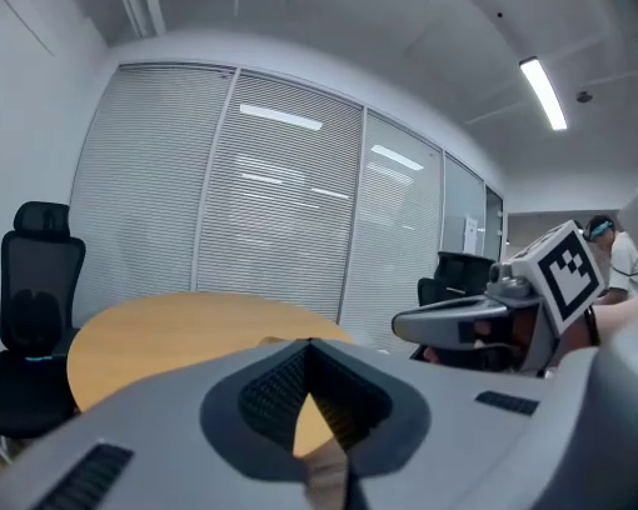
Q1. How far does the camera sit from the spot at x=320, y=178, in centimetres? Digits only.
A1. 127.2

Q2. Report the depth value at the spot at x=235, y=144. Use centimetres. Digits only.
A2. 103.6

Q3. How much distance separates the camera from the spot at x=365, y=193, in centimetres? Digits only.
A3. 141.6

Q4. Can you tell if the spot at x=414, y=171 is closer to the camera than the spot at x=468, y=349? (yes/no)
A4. No

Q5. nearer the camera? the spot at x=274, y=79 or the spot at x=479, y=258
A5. spot at x=479, y=258

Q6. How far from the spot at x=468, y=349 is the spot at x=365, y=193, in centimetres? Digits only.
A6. 143.1

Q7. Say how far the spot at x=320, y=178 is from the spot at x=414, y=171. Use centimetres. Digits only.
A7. 98.9

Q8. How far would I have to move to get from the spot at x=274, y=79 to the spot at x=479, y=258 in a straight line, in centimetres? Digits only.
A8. 169.2

